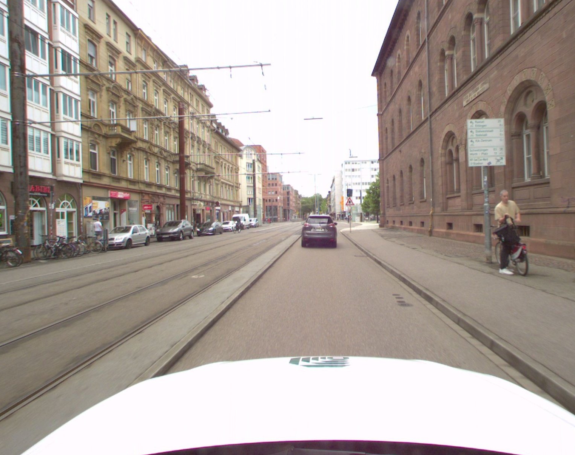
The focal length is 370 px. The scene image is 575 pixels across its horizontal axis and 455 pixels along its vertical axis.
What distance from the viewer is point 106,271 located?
409 inches

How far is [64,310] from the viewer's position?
5995 mm

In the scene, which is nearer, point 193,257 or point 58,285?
point 58,285

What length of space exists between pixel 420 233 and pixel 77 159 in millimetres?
22958

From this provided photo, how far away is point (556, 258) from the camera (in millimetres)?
9297

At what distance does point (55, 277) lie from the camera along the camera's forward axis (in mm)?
9652

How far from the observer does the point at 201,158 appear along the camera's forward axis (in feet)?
170

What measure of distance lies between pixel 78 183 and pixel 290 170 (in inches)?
660

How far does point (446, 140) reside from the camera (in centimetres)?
1929

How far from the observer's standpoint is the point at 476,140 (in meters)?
9.45

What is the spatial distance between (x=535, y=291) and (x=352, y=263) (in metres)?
6.06

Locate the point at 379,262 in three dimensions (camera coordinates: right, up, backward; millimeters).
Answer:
(3116, -1128, -12054)

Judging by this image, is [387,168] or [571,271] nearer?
[571,271]

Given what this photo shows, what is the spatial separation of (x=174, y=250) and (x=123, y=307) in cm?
1036

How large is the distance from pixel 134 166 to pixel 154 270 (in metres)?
26.1

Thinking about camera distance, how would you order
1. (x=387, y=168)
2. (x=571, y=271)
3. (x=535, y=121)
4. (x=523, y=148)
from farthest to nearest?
(x=387, y=168), (x=523, y=148), (x=535, y=121), (x=571, y=271)

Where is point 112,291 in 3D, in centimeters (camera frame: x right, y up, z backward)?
(-333, -121, -736)

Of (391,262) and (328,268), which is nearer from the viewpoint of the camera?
(328,268)

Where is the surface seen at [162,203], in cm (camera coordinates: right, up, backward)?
(-1281, 248, -3906)

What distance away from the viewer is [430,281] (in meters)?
7.49

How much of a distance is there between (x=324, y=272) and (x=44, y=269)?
8643 millimetres

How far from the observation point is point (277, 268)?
10.3 m

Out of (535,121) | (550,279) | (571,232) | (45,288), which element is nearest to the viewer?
(550,279)
